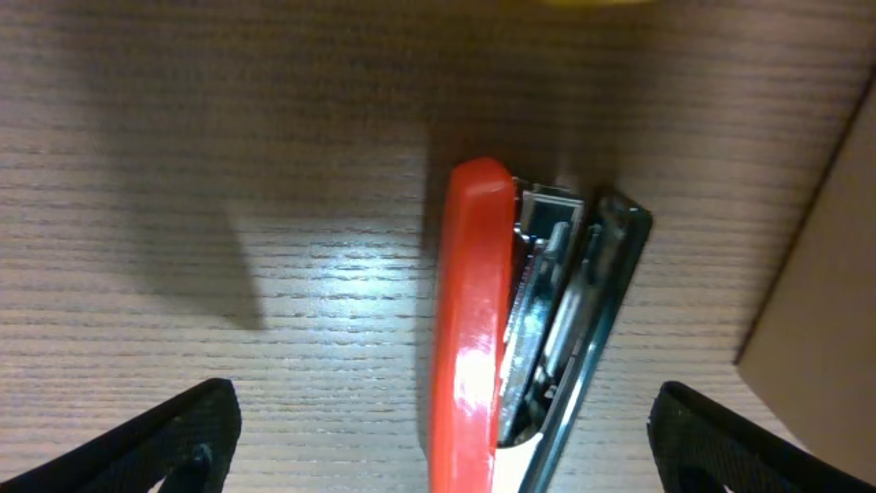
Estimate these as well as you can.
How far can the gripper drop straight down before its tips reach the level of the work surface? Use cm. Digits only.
2.3
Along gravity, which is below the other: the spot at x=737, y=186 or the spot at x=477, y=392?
spot at x=737, y=186
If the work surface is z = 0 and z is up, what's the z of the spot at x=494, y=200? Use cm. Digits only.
1.6
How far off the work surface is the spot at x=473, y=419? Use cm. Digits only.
2.5
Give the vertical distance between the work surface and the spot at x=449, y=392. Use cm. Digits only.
2.3
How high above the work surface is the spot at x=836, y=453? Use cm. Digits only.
3.2
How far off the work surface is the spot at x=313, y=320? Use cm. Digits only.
0.0
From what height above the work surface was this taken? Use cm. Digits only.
9.4
